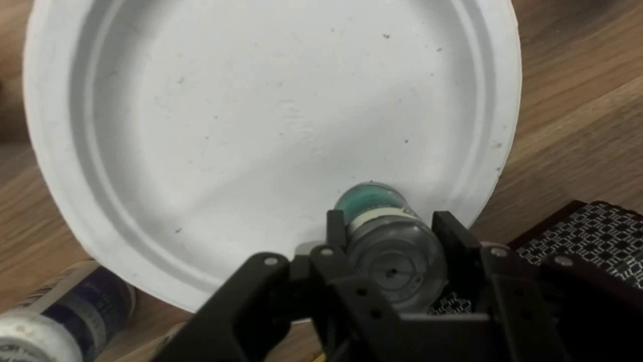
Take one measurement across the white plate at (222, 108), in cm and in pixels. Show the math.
Real span ≈ 22.8 cm
Opposite edges: (36, 155), (507, 155)
Span in the image = 507 − 36 = 471 px
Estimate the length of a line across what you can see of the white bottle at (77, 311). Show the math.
Real span ≈ 6.0 cm
Opposite edges: (7, 311), (132, 311)
Span in the image = 132 − 7 = 125 px
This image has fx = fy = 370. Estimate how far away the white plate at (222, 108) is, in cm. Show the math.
Distance = focal length × real span ÷ span in the image = 370 × 22.8 ÷ 471 = 17.9 cm
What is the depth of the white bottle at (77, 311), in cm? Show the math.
Distance = focal length × real span ÷ span in the image = 370 × 6.0 ÷ 125 = 17.8 cm
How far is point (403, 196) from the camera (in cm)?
20.6
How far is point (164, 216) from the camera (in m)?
0.199
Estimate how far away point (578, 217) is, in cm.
19.9
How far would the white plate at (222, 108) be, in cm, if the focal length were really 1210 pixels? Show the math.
Distance = focal length × real span ÷ span in the image = 1210 × 22.8 ÷ 471 = 58.6 cm
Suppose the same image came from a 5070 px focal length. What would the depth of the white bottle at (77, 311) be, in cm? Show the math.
Distance = focal length × real span ÷ span in the image = 5070 × 6.0 ÷ 125 = 243.4 cm
